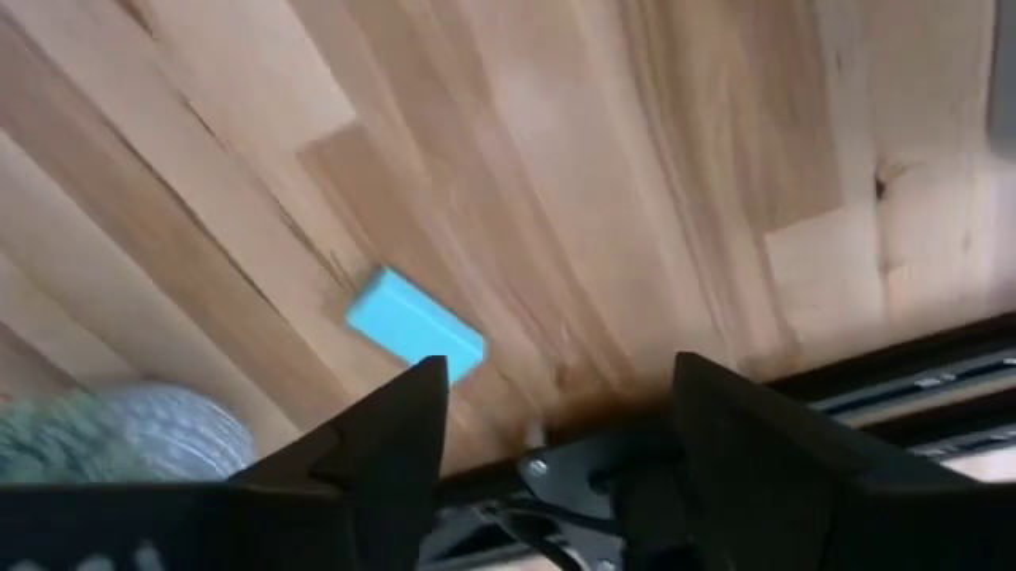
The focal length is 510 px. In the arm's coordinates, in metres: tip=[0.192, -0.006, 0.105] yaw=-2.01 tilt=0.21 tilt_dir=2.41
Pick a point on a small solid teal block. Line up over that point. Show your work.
Small solid teal block: at (397, 316)
Going straight down, the gripper lands at: (561, 177)
Gap right in the image: about -0.072 m
Gap up in the image: about -0.064 m
Image right, in the arm's axes = (cos(yaw), sin(yaw)) = (cos(-2.01), sin(-2.01)) = (-0.425, -0.905)
Image up, in the arm's axes = (-sin(yaw), cos(yaw)) = (0.905, -0.425)
Move = gap right * image right + gap up * image up = -0.072 * (-0.425, -0.905) + (-0.064) * (0.905, -0.425) = (-0.027, 0.092) m
New position = tip + move = (0.192, -0.006) + (-0.027, 0.092) = (0.165, 0.086) m
Distance to move = sqrt((-0.027)^2 + 0.092^2) = 0.096 m
Lined up before moving (within 0.02 m)? 0.096 >= 0.02, so no
